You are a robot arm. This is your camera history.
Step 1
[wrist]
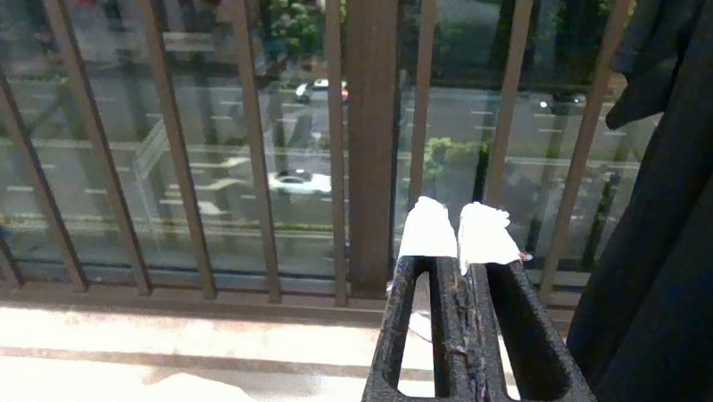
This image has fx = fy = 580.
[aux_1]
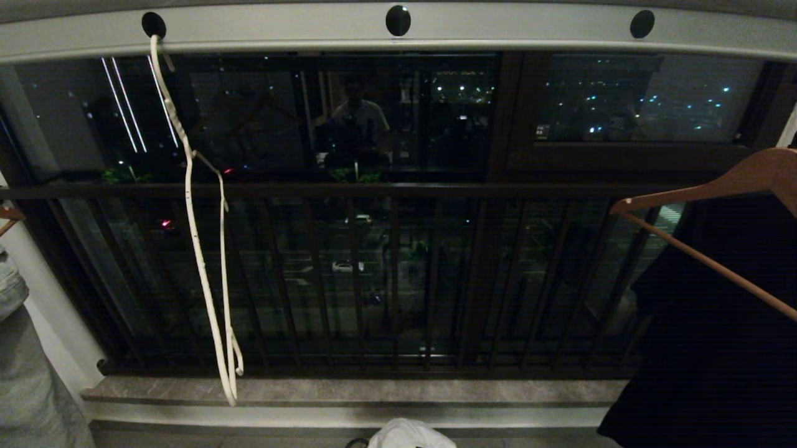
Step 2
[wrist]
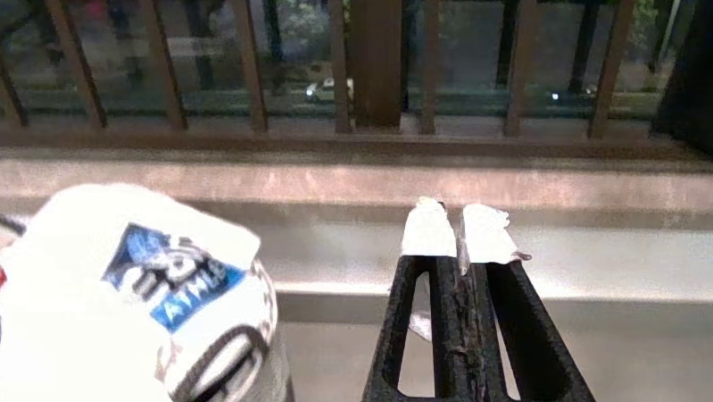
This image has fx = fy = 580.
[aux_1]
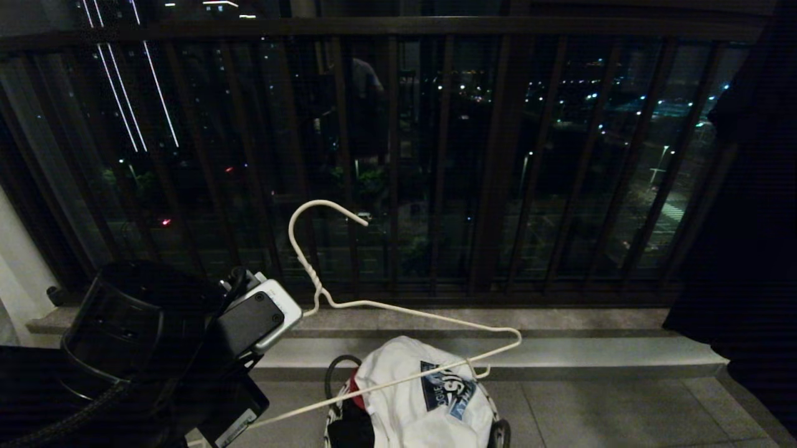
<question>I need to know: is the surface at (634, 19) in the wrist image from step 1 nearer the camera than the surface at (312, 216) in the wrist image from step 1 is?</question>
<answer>Yes</answer>
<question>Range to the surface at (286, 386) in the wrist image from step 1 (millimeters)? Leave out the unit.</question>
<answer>1179</answer>
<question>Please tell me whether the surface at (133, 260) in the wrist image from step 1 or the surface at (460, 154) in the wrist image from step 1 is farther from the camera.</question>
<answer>surface at (133, 260) in the wrist image from step 1</answer>
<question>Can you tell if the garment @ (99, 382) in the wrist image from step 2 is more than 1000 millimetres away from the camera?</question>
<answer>No</answer>
